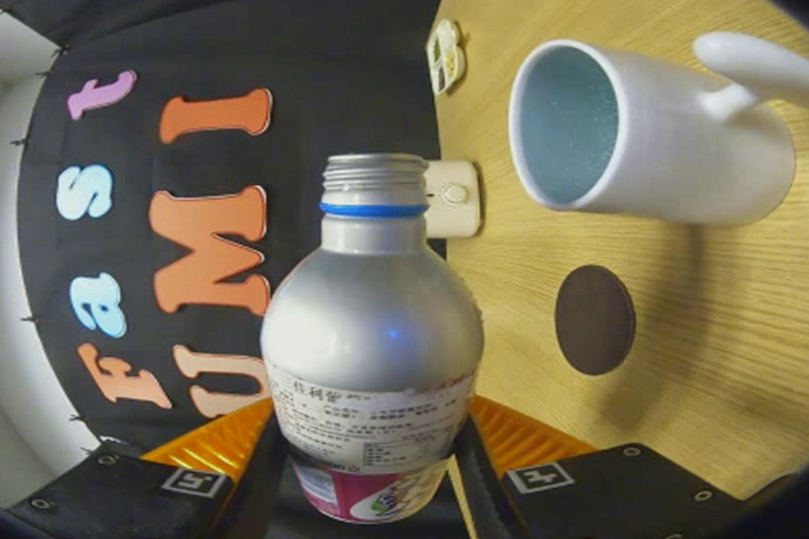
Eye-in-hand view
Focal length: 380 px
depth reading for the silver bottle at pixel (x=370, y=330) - 8.6 cm
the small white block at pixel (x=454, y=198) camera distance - 43.2 cm
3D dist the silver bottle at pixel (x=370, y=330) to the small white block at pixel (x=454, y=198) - 38.0 cm
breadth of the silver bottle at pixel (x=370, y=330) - 6.0 cm
